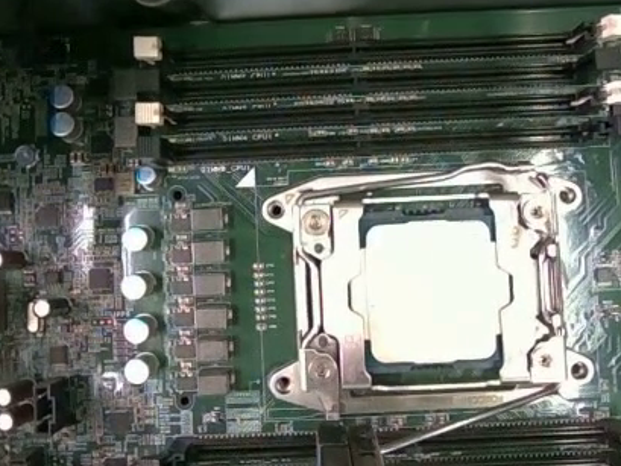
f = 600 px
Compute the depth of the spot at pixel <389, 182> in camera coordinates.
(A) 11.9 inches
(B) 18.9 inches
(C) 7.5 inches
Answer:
C
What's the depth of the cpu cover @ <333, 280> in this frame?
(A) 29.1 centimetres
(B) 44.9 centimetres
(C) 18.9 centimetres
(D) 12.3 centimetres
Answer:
C
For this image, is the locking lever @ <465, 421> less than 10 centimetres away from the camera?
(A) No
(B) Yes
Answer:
A
